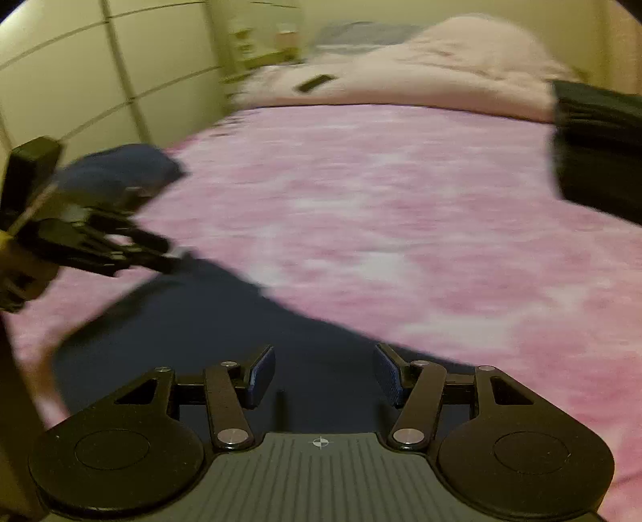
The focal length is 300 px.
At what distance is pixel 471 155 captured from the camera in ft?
1.45

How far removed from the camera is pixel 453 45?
0.73 meters

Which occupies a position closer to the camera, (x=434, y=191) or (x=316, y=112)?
(x=434, y=191)

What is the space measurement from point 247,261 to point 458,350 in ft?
0.77

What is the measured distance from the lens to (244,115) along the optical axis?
964 mm

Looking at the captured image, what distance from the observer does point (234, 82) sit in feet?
5.59

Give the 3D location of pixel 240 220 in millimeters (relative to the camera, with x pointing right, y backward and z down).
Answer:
(-100, -399, -66)

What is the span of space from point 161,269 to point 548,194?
51.0 cm

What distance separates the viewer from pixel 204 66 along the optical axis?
162.3 cm

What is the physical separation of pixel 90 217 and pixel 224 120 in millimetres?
937

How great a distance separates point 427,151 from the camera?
0.47 meters

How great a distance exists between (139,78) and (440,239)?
188.7cm

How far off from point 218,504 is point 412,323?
0.22 metres

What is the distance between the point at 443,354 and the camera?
20.3 centimetres

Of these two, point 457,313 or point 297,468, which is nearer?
point 297,468

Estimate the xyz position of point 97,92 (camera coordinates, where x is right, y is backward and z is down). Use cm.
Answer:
(-118.7, -108.4, -97.1)

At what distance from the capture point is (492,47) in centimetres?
65.1

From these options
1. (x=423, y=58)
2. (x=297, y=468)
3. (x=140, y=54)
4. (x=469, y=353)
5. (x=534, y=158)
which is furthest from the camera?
(x=140, y=54)

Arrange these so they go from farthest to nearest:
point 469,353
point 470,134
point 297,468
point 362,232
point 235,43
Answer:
point 235,43 → point 470,134 → point 362,232 → point 469,353 → point 297,468

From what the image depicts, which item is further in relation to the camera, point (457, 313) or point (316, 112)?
point (316, 112)

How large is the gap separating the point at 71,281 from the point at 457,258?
573 mm

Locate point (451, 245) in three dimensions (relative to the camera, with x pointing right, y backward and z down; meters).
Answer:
(0.147, -0.289, -0.023)

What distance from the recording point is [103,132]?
1.21 m
